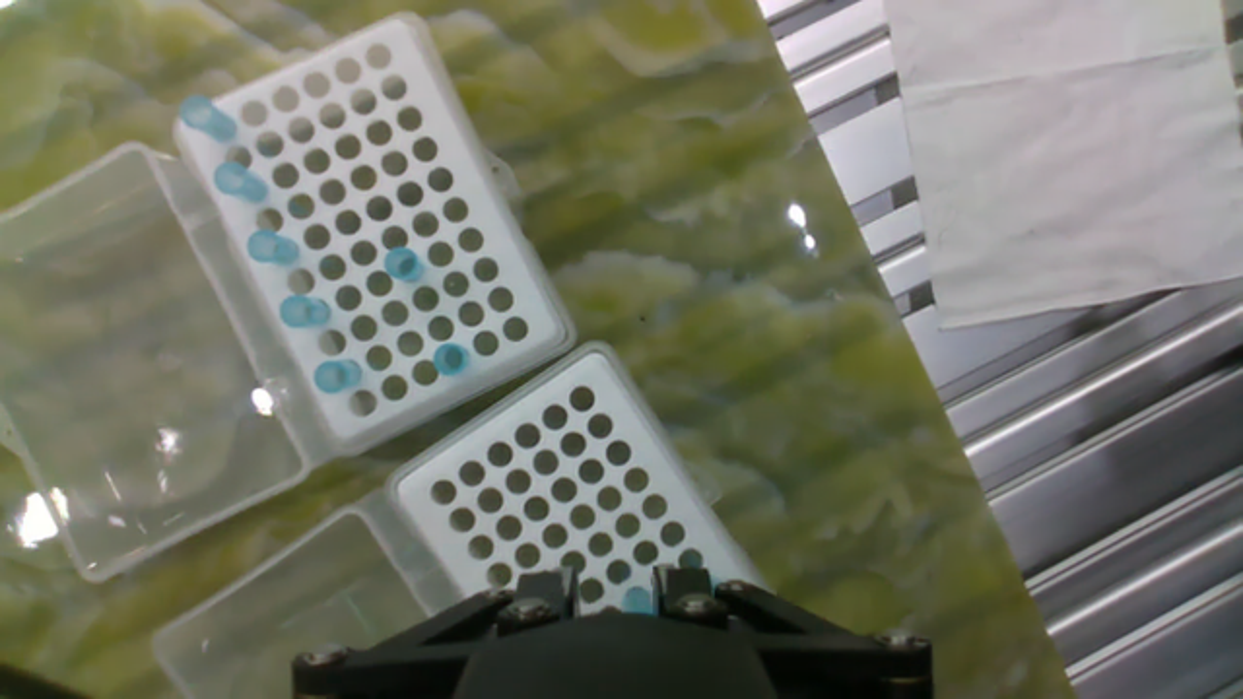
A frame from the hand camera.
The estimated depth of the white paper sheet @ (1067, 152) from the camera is 35.7 cm.
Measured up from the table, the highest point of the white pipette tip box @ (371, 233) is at 6.1 cm.
